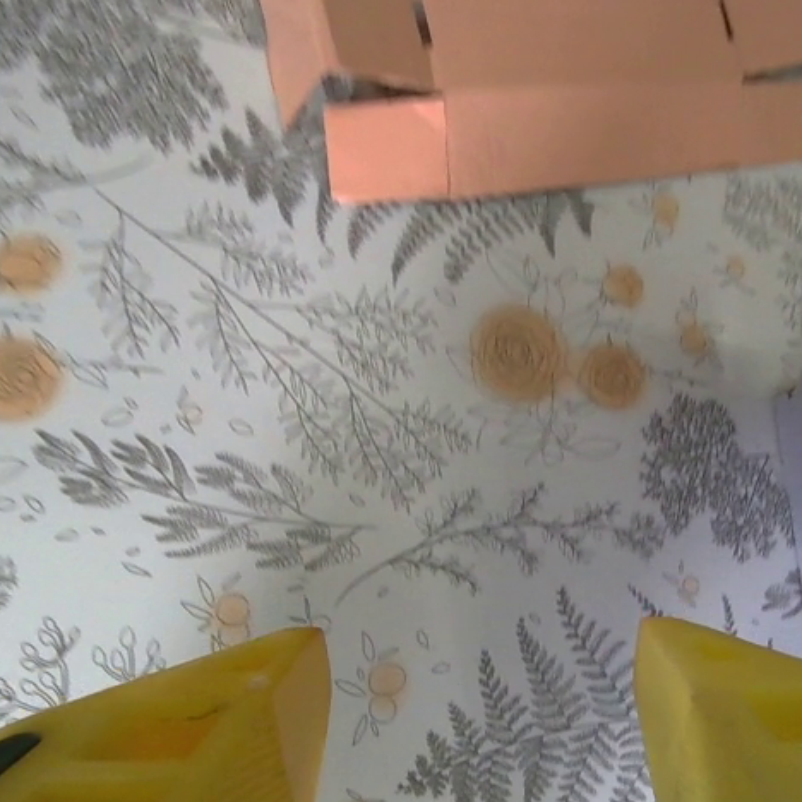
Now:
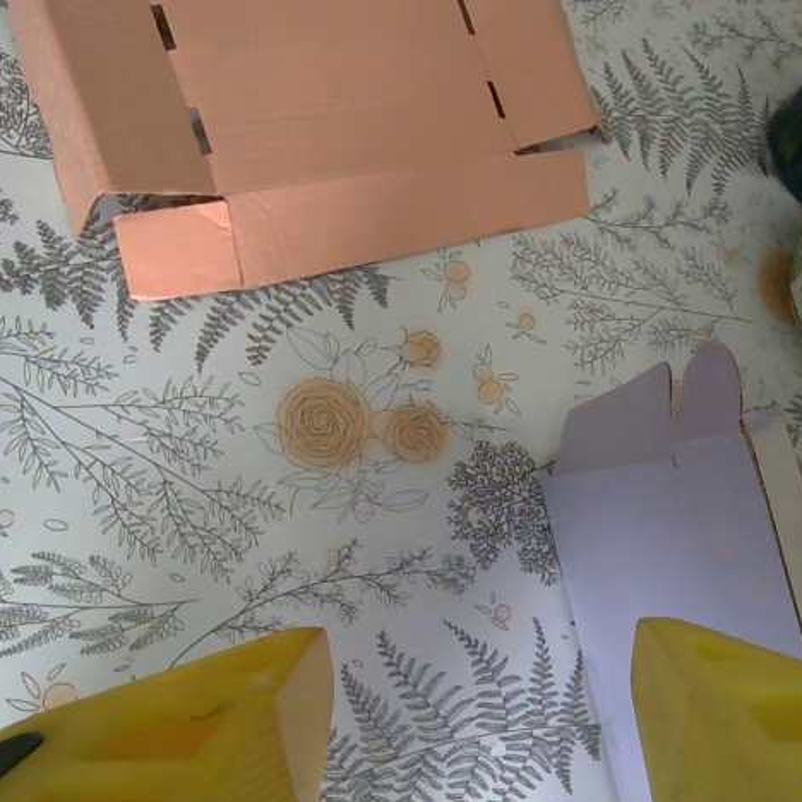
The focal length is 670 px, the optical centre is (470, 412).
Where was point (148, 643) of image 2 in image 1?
[322, 565]
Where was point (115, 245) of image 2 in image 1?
[321, 141]
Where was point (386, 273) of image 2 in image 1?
[592, 201]
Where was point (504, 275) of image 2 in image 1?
[715, 216]
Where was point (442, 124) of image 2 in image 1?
[668, 40]
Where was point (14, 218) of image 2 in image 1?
[224, 104]
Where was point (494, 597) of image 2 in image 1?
[682, 566]
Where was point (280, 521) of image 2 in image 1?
[465, 454]
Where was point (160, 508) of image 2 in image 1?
[345, 423]
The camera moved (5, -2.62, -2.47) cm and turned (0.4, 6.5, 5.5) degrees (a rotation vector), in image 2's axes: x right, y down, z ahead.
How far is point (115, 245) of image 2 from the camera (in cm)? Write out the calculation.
In image 1: (321, 141)
Lens distortion: small
Corrected for the turn = (321, 141) rotated by (-0.4, -6.5, -5.5) degrees = (213, 157)
Disparity in x = 213 - 115 = 98 px
Pixels from centre = 213 - 470 = -257 px
Depth = (focal length · move right - pixels from centre · move ahead) / disparity = (670 · 5 - (-257) · (-2.47)) / 98 = (3350 - 634.79) / 98 = 2715.21 / 98 = 27.7 cm
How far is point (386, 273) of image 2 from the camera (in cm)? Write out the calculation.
In image 1: (592, 201)
Lens distortion: small
Corrected for the turn = (592, 201) rotated by (-0.4, -6.5, -5.5) degrees = (495, 202)
Disparity in x = 495 - 386 = 109 px
Pixels from centre = 495 - 470 = 25 px
Depth = (focal length · move right - pixels from centre · move ahead) / disparity = (670 · 5 - 25 · (-2.47)) / 109 = (3350 - (-61.75)) / 109 = 3411.75 / 109 = 31.3 cm
